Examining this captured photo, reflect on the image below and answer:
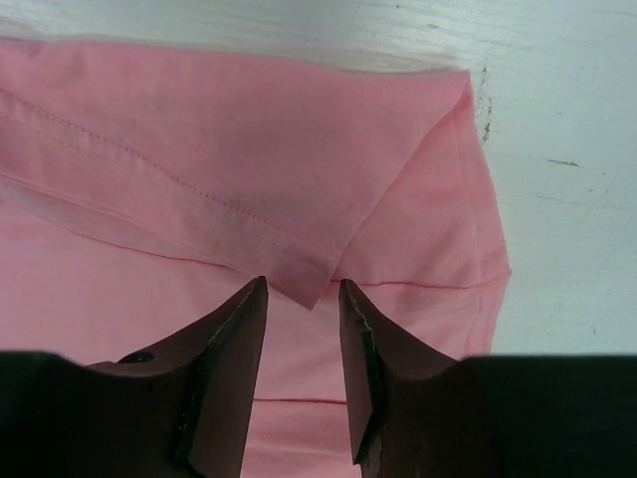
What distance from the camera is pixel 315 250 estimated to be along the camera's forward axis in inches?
6.13

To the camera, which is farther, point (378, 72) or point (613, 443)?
point (378, 72)

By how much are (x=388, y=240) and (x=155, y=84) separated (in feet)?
0.326

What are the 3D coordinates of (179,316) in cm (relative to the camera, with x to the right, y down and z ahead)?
(-6.1, 3.1, 17.1)

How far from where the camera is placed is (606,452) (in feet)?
0.099

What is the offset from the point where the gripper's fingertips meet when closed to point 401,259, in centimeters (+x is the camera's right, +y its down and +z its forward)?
(4.0, -1.1, 0.8)

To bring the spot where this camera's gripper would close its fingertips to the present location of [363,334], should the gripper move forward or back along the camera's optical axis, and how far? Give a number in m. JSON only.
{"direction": "back", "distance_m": 0.056}

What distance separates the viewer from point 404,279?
0.532 ft

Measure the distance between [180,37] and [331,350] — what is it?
0.451 ft

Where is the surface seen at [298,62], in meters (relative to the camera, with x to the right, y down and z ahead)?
(-0.007, -0.058, 0.124)

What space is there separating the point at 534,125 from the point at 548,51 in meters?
0.023

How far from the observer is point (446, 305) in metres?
0.168

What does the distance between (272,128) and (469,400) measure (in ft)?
0.380

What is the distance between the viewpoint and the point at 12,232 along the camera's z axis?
0.152m

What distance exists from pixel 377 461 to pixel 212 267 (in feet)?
0.348

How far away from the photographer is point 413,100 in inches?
5.08

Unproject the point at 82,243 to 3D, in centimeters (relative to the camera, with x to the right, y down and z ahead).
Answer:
(-9.5, -0.1, 15.4)

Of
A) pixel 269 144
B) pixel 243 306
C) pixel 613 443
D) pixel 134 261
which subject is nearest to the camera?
pixel 613 443

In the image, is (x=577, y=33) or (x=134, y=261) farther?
(x=134, y=261)

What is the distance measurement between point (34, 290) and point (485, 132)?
0.627ft

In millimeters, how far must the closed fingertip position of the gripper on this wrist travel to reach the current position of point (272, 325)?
34

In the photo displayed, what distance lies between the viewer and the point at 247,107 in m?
0.130

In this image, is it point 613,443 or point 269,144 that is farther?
point 269,144

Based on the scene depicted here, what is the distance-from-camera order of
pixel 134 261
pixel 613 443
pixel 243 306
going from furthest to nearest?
pixel 134 261
pixel 243 306
pixel 613 443

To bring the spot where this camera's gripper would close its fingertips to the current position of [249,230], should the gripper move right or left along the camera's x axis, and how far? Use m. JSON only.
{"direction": "left", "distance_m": 0.021}

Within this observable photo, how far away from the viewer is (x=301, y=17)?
118 millimetres

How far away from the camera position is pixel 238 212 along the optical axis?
14.8cm
